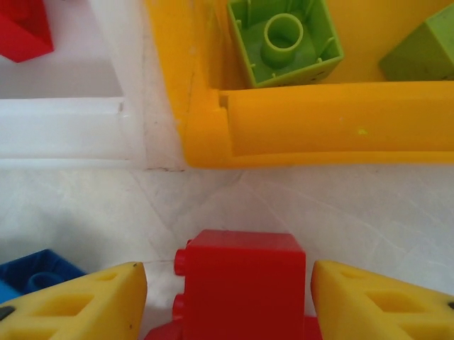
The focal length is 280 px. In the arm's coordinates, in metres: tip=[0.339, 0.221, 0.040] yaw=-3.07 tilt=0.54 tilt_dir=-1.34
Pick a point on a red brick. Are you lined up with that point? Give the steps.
Red brick: pixel (242, 273)
Spot straight below the gripper: (228, 275)
Error right in the picture ≈ 0.005 m
Error up in the picture ≈ 0.003 m
Picture right, in the arm's axes = (cos(yaw), sin(yaw)) = (cos(-3.07), sin(-3.07)) = (-0.997, -0.072)
Picture up, in the arm's axes = (-sin(yaw), cos(yaw)) = (0.072, -0.997)
Move = error right × picture right + error up × picture up = 0.005 × (-0.997, -0.072) + 0.003 × (0.072, -0.997) = (-0.005, -0.003) m
Goal = tip + move = (0.339, 0.221) + (-0.005, -0.003) = (0.334, 0.218) m
Distance to move = √((-0.005)² + (-0.003)²) = 0.006 m
Lined up (within 0.02 m)? 0.006 < 0.02, so yes
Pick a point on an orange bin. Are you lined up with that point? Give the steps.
Orange bin: pixel (318, 120)
Spot straight below the gripper: (228, 275)
Error right in the picture ≈ 0.026 m
Error up in the picture ≈ 0.047 m
Picture right, in the arm's axes = (cos(yaw), sin(yaw)) = (cos(-3.07), sin(-3.07)) = (-0.997, -0.072)
Picture up, in the arm's axes = (-sin(yaw), cos(yaw)) = (0.072, -0.997)
Move = error right × picture right + error up × picture up = 0.026 × (-0.997, -0.072) + 0.047 × (0.072, -0.997) = (-0.023, -0.049) m
Goal = tip + move = (0.339, 0.221) + (-0.023, -0.049) = (0.316, 0.172) m
Distance to move = √((-0.023)² + (-0.049)²) = 0.054 m
Lined up (within 0.02 m)? 0.054 ≥ 0.02, so no
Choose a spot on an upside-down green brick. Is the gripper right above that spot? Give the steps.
Upside-down green brick: pixel (284, 39)
Spot straight below the gripper: (228, 275)
Error right in the picture ≈ 0.021 m
Error up in the picture ≈ 0.085 m
Picture right, in the arm's axes = (cos(yaw), sin(yaw)) = (cos(-3.07), sin(-3.07)) = (-0.997, -0.072)
Picture up, in the arm's axes = (-sin(yaw), cos(yaw)) = (0.072, -0.997)
Move = error right × picture right + error up × picture up = 0.021 × (-0.997, -0.072) + 0.085 × (0.072, -0.997) = (-0.015, -0.086) m
Goal = tip + move = (0.339, 0.221) + (-0.015, -0.086) = (0.324, 0.135) m
Distance to move = √((-0.015)² + (-0.086)²) = 0.087 m
Lined up (within 0.02 m)? 0.087 ≥ 0.02, so no
